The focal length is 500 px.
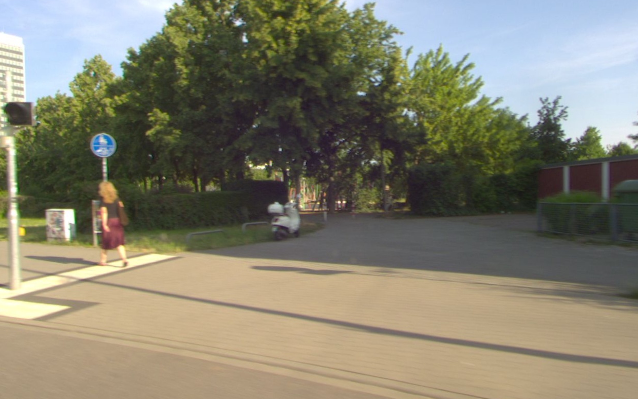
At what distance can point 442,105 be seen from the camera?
105 ft

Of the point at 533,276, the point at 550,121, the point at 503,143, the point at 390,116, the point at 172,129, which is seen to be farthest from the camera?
the point at 550,121

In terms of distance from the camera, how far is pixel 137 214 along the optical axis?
775 inches

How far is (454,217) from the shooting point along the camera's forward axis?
24583mm

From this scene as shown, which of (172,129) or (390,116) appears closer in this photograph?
(172,129)

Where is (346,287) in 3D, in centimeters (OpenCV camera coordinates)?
(40, 123, 736)

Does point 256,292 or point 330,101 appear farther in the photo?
point 330,101

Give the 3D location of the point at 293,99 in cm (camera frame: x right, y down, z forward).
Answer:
(-102, -379, 2000)

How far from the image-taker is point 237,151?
23370 millimetres

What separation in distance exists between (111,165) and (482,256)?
31.6 m

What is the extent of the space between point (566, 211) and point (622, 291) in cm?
776

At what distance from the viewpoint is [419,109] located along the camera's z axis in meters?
29.6

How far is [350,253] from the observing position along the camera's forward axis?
11833mm

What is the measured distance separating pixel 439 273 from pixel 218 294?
3572 mm

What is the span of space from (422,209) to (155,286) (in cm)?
1931

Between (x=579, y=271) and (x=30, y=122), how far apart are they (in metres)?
9.35

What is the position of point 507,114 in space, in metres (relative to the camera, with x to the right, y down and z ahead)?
(11.59, -5.02, 31.12)

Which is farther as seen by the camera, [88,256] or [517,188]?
[517,188]

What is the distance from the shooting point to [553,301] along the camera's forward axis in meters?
6.07

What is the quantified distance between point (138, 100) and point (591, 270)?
78.9 ft

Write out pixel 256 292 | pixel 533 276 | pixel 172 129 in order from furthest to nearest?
pixel 172 129 → pixel 533 276 → pixel 256 292

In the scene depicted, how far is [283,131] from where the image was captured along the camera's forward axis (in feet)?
70.2

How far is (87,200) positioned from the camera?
18107 millimetres
